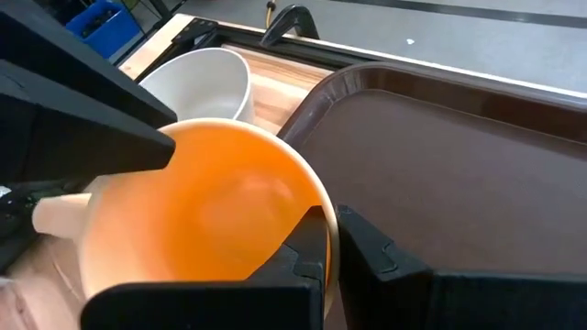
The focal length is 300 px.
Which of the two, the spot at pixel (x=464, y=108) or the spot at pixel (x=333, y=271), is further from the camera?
The spot at pixel (x=464, y=108)

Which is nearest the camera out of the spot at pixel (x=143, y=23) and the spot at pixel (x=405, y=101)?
The spot at pixel (x=405, y=101)

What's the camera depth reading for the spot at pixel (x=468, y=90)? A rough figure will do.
265 mm

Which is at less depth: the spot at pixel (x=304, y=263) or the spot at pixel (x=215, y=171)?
The spot at pixel (x=304, y=263)

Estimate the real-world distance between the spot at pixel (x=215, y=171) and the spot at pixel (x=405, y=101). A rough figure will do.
237 mm

